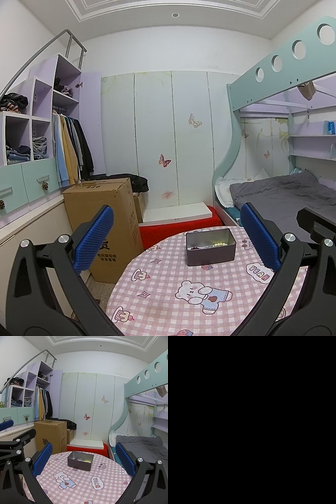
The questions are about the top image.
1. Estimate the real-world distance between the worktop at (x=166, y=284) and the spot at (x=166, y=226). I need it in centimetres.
About 101.7 centimetres
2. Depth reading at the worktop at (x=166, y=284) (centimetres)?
About 33.7 centimetres
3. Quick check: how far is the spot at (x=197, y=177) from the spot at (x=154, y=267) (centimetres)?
About 130.8 centimetres
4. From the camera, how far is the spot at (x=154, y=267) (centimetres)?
About 40.9 centimetres
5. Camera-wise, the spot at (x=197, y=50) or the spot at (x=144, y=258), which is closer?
The spot at (x=144, y=258)
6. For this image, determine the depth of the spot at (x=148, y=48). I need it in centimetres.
About 143.3 centimetres
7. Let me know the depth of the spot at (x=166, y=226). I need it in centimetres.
About 133.3 centimetres
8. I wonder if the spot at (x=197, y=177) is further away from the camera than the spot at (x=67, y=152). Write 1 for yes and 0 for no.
1
